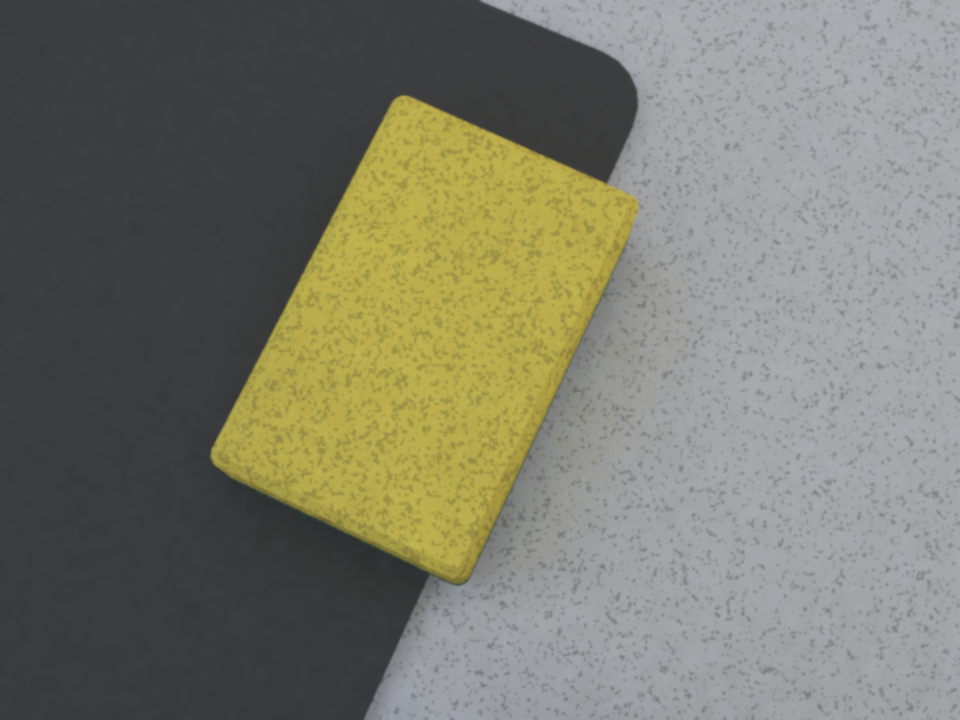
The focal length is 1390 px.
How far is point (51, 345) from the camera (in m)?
0.303
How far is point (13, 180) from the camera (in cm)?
31.1
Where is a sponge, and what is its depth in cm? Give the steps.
Location: (427, 339)
Endpoints: (334, 528), (516, 145)
Size in pixels = √((516 − 334)² + (528 − 145)²) = 424 px
Physical size ≈ 8.6 cm
Depth = focal length × physical size ÷ size in pixels = 1390 × 8.6 ÷ 424 = 28.2 cm
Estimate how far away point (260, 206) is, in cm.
31.0
